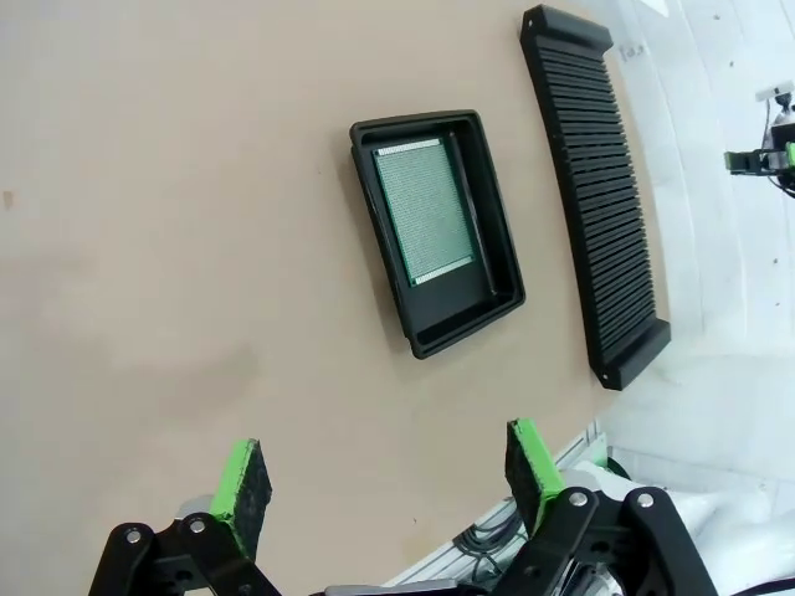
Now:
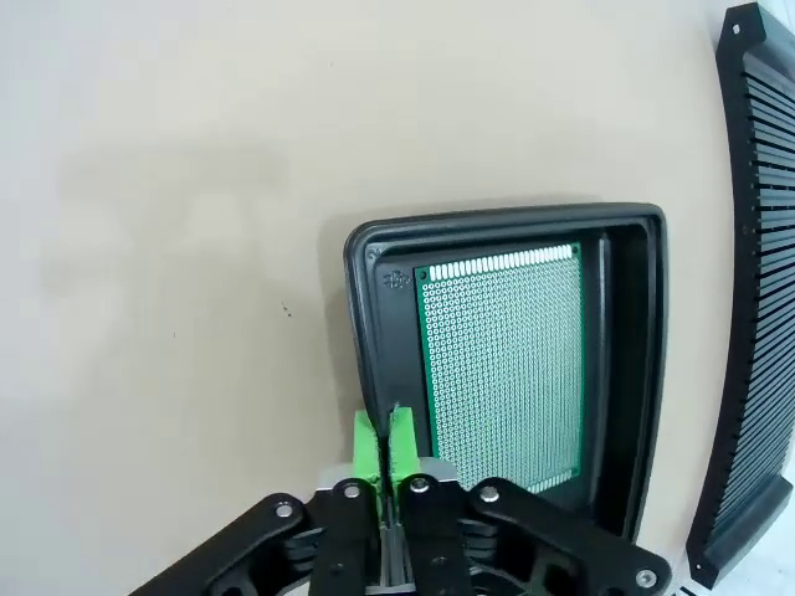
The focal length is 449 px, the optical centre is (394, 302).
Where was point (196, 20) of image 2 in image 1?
[266, 50]
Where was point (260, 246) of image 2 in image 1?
[306, 143]
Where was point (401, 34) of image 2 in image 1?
[349, 55]
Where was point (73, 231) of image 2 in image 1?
[223, 136]
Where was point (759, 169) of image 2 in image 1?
[554, 99]
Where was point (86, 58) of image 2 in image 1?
[218, 63]
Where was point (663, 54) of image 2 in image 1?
[481, 46]
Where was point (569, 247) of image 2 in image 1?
[436, 139]
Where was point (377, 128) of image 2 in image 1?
[345, 95]
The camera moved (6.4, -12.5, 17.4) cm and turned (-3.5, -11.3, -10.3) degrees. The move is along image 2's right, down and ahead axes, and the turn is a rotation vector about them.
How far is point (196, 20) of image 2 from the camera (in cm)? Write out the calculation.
Match in image 1: (266, 50)
Lens distortion: too large to triangulate
Depth ≈ 11.9 cm
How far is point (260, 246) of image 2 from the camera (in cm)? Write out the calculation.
Match in image 1: (306, 143)
Lens distortion: too large to triangulate
Depth ≈ 14.1 cm
